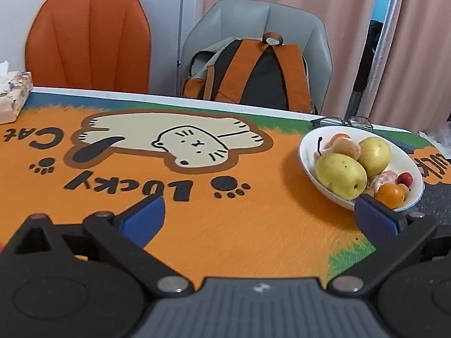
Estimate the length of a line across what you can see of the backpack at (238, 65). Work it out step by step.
Actual size ≈ 34.9 cm
Edges: (192, 60), (307, 74)
Size in pixels = sqrt((307 - 192)^2 + (74 - 60)^2) = 116 px
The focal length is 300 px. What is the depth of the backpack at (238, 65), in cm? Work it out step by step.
Depth = focal length * actual size / size in pixels = 300 * 34.9 / 116 = 90.3 cm
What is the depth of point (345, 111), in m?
1.85
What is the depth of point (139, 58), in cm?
98.8
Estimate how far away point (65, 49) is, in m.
0.88
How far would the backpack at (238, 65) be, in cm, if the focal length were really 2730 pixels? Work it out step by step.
Depth = focal length * actual size / size in pixels = 2730 * 34.9 / 116 = 821.4 cm
